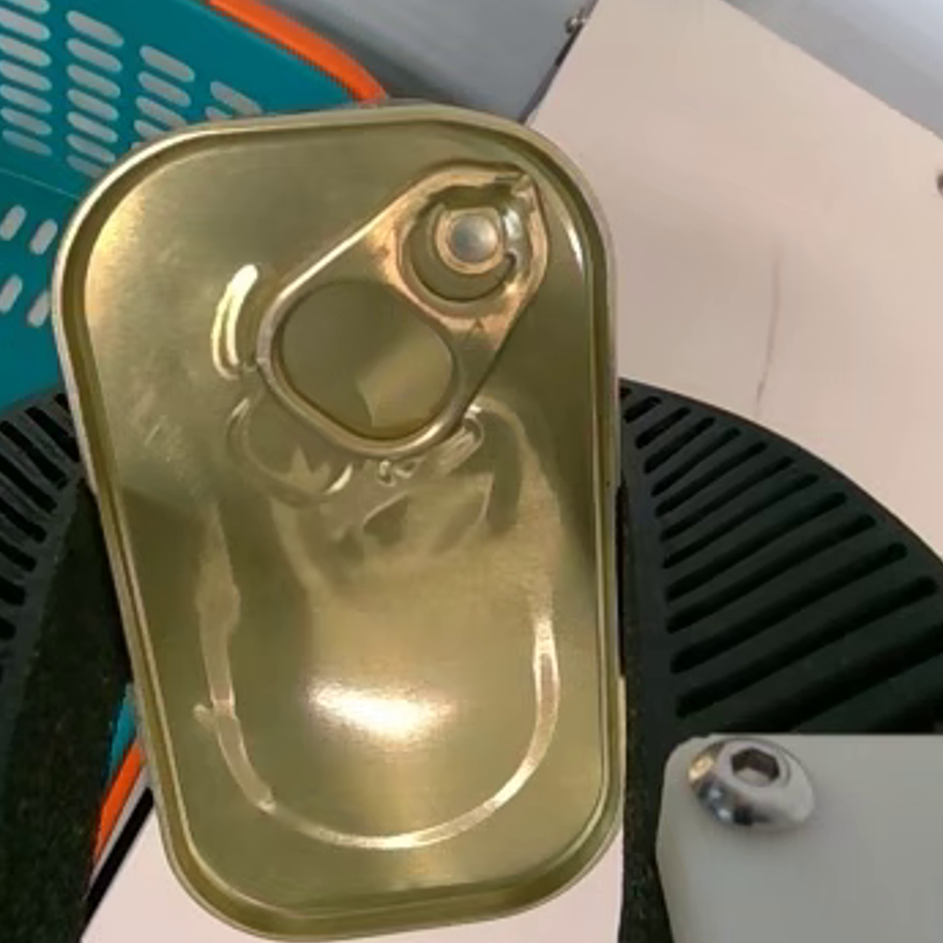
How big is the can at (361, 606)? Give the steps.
Physical span ≈ 8.8 cm
Opposite edges: (315, 115), (392, 929)
Span in pixels = √((392 − 315)² + (929 − 115)²) = 818 px
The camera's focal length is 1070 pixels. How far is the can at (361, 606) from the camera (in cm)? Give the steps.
Distance = focal length × physical span / span in pixels = 1070 × 8.8 / 818 = 11.5 cm
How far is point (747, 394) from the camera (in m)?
0.40
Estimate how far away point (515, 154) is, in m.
0.10
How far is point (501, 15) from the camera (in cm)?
59.1
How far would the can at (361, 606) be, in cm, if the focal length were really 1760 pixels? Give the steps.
Distance = focal length × physical span / span in pixels = 1760 × 8.8 / 818 = 18.9 cm
